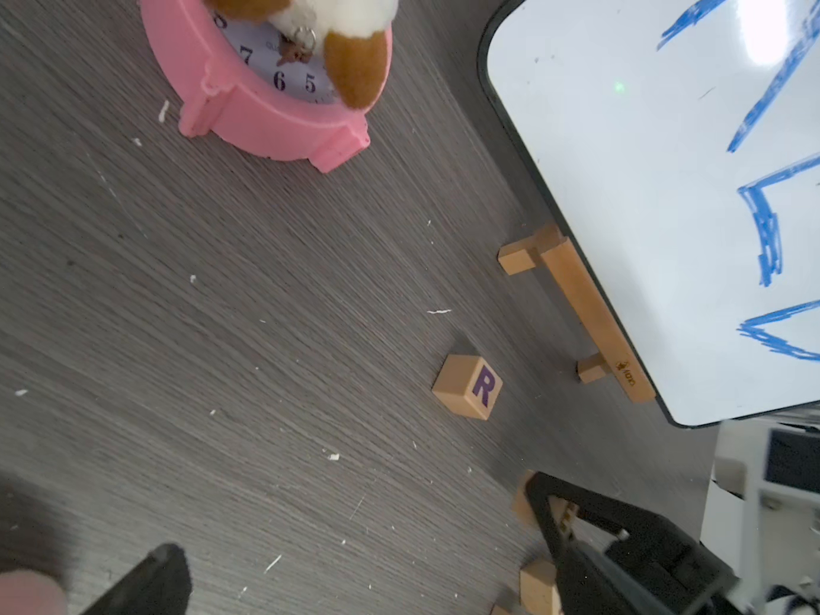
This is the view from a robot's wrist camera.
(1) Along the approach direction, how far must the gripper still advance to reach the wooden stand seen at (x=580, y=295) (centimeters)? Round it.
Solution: About 21 cm.
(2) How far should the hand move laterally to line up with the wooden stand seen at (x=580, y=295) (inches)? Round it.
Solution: Right by 6 in.
